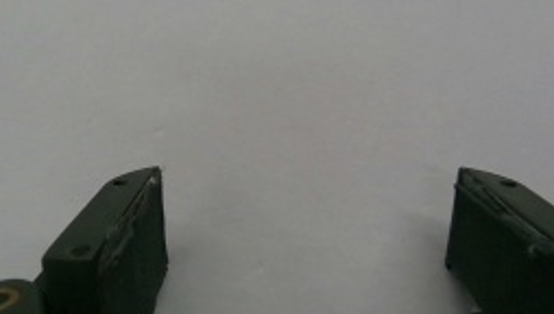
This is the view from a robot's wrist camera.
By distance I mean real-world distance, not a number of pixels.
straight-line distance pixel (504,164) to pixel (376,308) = 0.05 meters
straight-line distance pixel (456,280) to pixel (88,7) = 0.13 meters
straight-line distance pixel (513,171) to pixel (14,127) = 0.13 meters
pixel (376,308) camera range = 0.10 meters
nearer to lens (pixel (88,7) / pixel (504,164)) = pixel (504,164)
